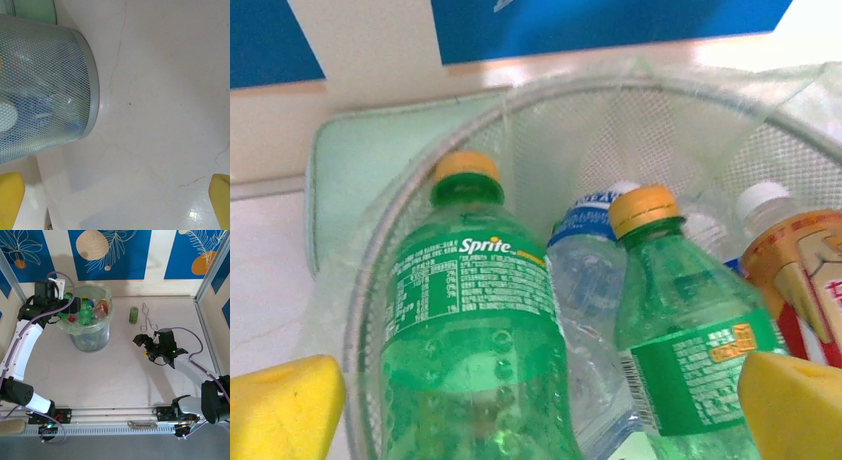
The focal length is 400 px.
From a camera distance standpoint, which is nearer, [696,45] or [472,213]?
[472,213]

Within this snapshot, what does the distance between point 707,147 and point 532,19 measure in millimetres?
270

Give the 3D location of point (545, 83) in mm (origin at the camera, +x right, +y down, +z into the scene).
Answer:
(5, -77, 208)

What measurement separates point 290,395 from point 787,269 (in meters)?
0.194

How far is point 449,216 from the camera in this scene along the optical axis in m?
0.154

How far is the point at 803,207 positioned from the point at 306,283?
0.470 meters

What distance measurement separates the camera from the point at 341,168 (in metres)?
0.410

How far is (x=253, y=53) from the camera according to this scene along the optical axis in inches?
14.75

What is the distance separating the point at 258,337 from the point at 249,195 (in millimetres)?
196

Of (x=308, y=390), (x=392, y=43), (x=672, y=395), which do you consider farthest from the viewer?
(x=392, y=43)

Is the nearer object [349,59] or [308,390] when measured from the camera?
[308,390]

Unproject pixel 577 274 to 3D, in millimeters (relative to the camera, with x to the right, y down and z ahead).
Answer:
(22, 24, 212)

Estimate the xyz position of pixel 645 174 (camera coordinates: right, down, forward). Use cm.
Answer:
(7.0, -3.5, 25.2)

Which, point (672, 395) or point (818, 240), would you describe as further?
point (818, 240)

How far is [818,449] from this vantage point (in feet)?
0.230

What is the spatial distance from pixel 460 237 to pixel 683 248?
0.090 m

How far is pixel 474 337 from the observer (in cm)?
11.9

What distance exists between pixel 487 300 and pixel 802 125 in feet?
0.628

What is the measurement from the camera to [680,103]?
217mm

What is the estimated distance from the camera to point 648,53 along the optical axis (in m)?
0.483

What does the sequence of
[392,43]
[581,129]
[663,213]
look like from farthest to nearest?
[392,43]
[581,129]
[663,213]

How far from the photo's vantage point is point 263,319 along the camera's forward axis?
0.422 metres

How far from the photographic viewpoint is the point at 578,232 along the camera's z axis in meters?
0.221
